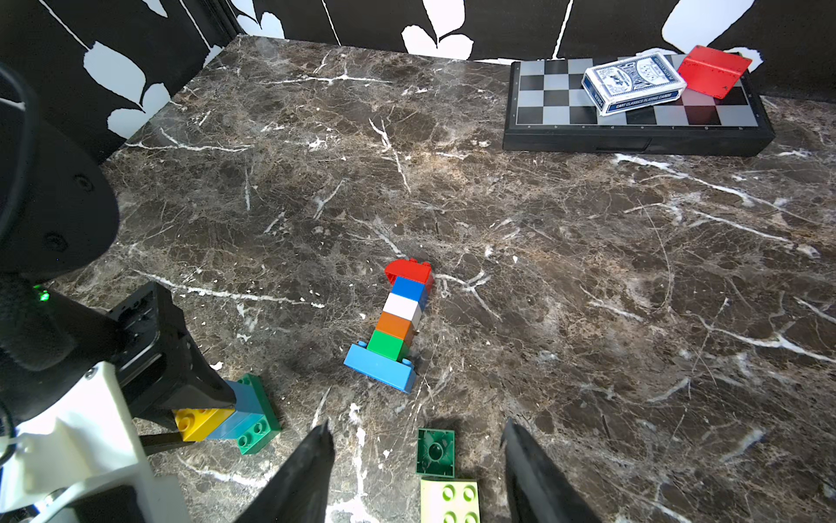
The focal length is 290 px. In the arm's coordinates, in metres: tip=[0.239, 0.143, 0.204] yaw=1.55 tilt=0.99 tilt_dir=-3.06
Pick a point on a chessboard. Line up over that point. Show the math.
Chessboard: at (553, 118)
Spot straight below the gripper: (447, 444)
Offset right in the picture ~ 0.153 m
Offset up in the picture ~ 0.342 m
Picture right, in the arm's axes = (cos(yaw), sin(yaw)) = (cos(1.55), sin(1.55)) = (0.021, 1.000)
Picture up, in the arm's axes = (-sin(yaw), cos(yaw)) = (-1.000, 0.021)
Move = offset right * picture right + offset up * picture up = 0.153 * (0.021, 1.000) + 0.342 * (-1.000, 0.021) = (-0.339, 0.160) m
Goal = tip + move = (0.239, 0.143) + (-0.339, 0.160) = (-0.100, 0.303) m
Length of the move = sqrt((-0.339)**2 + 0.160**2) = 0.375 m
Lined up before the move (within 0.02 m)? 0.375 >= 0.02, so no
